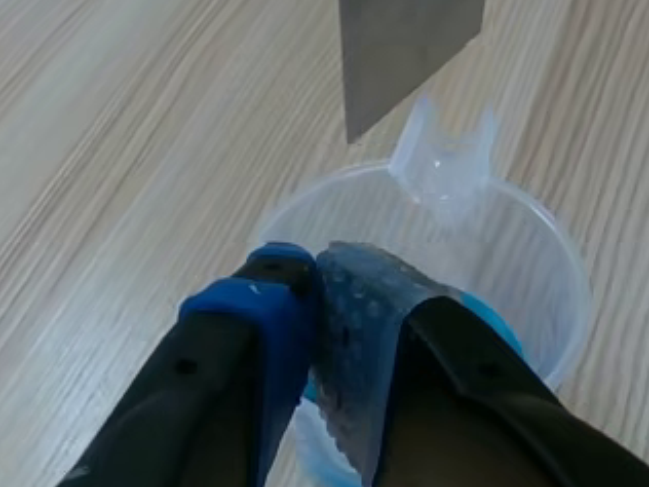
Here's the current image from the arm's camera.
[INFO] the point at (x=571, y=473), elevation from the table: 20cm
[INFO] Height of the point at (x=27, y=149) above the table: 0cm
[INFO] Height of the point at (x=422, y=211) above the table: 8cm
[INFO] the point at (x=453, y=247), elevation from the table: 6cm
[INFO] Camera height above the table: 27cm
